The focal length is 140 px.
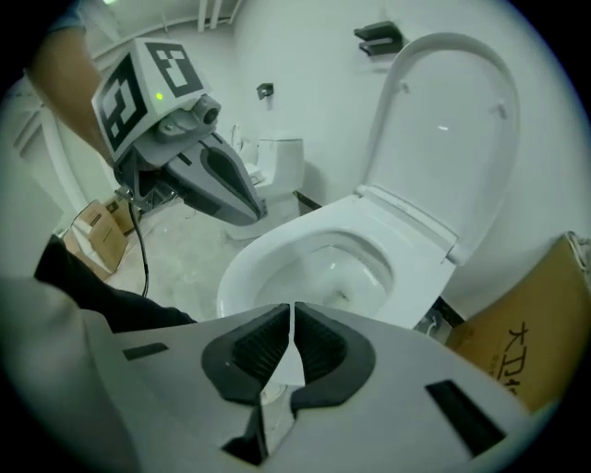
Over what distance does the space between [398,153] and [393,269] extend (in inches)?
13.26

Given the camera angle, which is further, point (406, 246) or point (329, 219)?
point (329, 219)

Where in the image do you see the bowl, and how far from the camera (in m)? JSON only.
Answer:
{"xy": [323, 269], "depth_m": 0.477}

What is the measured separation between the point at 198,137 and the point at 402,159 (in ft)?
1.56

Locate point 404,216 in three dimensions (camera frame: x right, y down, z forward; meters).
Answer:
(0.299, -0.047, 0.315)

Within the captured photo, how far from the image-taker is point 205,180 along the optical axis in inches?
3.84

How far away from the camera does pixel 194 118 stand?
8.7 cm

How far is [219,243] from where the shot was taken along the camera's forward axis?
3.347 ft

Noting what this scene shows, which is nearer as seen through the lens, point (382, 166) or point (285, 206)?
point (382, 166)

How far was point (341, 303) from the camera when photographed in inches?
18.91

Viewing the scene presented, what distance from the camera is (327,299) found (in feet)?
1.63

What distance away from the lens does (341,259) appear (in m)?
0.47

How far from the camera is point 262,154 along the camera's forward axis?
0.86m

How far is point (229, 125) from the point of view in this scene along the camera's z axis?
1.69 metres

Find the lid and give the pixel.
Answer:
(443, 120)

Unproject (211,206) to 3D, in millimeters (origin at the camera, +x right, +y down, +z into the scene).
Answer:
(-68, -23, 107)

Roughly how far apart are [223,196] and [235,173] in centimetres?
6.6

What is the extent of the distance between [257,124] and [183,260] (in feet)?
5.49

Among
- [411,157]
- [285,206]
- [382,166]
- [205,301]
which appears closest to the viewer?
[411,157]
